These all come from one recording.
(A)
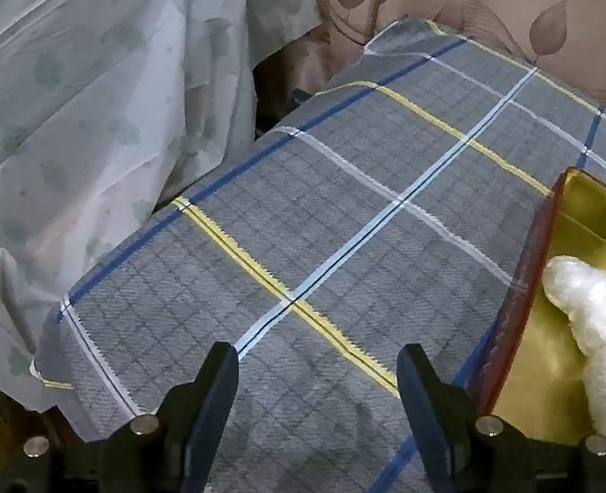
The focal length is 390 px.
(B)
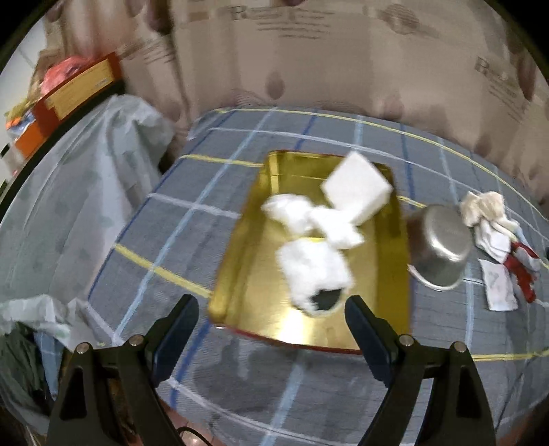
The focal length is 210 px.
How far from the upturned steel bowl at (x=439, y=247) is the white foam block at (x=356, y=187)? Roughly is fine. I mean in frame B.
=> 0.12 meters
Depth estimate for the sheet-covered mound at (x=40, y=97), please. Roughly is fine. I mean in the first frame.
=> 0.45 meters
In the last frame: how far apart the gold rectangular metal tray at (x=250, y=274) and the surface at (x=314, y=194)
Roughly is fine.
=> 0.14 meters
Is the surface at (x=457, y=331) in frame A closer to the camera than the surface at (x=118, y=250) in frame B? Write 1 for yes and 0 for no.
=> 1
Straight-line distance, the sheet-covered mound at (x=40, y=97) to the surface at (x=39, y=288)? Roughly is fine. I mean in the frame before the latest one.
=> 0.34 meters
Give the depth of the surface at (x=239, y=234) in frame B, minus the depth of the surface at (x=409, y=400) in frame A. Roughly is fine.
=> 0.11 meters
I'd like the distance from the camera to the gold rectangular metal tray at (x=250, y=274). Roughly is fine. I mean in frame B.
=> 0.23 meters
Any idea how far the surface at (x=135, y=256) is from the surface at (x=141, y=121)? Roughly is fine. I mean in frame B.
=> 0.59 meters
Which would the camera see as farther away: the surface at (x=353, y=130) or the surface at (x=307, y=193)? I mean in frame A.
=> the surface at (x=353, y=130)
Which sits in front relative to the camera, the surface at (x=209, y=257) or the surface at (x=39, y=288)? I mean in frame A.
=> the surface at (x=209, y=257)
